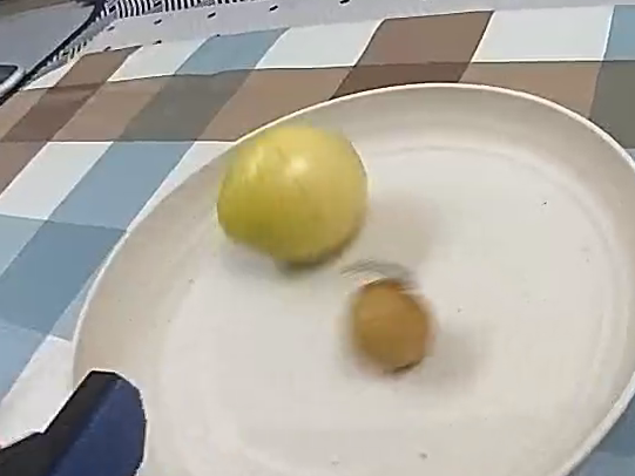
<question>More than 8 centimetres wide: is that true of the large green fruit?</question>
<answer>nope</answer>
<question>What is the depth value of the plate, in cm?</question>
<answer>21.8 centimetres</answer>
